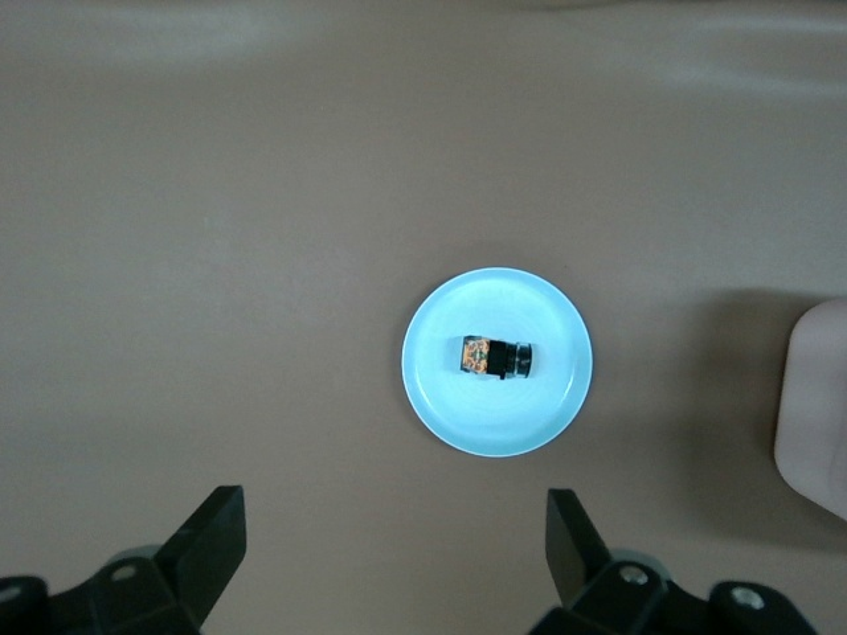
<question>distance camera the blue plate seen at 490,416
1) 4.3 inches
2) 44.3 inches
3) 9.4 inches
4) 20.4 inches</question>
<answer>4</answer>
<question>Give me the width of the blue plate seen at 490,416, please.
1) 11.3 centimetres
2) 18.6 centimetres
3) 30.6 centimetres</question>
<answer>2</answer>
